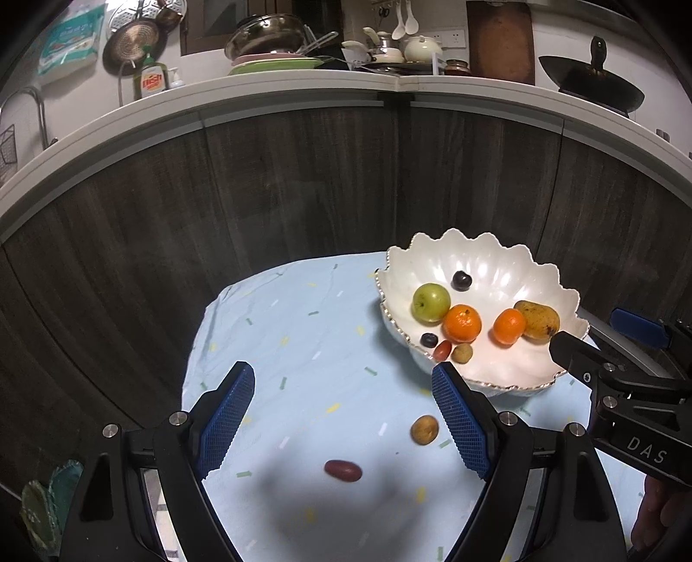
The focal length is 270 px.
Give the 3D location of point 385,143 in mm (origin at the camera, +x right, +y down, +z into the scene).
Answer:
(100, -356, 555)

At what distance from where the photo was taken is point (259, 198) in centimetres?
43.2

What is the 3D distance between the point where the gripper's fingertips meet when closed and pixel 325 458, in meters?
0.143

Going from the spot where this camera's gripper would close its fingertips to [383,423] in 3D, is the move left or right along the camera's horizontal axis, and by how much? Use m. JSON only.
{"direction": "right", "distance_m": 0.040}

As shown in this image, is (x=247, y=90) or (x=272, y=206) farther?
(x=272, y=206)

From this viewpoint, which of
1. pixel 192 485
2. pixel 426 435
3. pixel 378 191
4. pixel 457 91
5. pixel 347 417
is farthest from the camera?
pixel 378 191

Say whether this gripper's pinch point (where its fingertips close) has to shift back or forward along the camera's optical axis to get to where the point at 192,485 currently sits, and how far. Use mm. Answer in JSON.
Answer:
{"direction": "back", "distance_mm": 86}

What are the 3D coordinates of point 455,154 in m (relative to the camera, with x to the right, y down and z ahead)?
(0.241, -0.296, 0.475)

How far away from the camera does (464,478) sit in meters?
0.181

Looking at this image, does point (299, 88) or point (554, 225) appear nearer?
point (299, 88)

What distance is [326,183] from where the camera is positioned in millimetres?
510

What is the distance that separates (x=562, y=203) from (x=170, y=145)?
0.659 metres

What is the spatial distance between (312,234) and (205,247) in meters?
0.228

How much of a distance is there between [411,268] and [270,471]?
0.313m

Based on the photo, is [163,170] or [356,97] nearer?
[163,170]

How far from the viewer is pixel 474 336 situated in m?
0.284

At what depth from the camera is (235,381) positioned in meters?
0.093

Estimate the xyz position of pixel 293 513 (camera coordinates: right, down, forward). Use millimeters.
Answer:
(-42, 189, 167)

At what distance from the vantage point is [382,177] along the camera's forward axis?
1.986 feet

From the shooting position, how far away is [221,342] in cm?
32.0

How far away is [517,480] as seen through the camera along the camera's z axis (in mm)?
45

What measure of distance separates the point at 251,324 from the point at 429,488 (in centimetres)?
29.4

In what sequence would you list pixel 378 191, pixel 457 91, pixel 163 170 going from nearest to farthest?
pixel 163 170 → pixel 457 91 → pixel 378 191

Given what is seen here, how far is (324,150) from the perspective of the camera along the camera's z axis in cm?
46.6

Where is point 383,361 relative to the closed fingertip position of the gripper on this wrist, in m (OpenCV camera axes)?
(0.047, 0.044, 0.168)

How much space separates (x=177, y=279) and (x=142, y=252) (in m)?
0.083

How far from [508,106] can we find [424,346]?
459 millimetres
